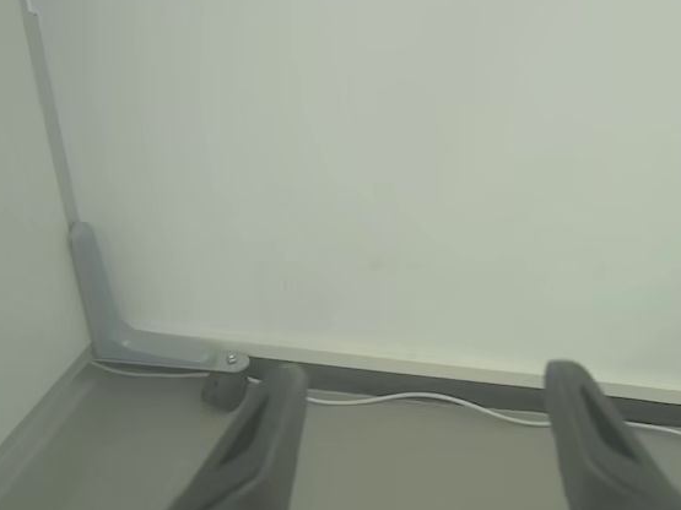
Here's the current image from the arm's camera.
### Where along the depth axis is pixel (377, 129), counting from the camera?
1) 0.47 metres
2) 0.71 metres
2

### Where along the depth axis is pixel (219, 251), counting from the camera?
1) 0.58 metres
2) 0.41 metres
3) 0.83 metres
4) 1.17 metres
3

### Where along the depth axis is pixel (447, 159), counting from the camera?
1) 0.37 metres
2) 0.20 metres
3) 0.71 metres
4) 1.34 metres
3

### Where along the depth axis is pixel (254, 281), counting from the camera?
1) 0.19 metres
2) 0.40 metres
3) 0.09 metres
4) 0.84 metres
4

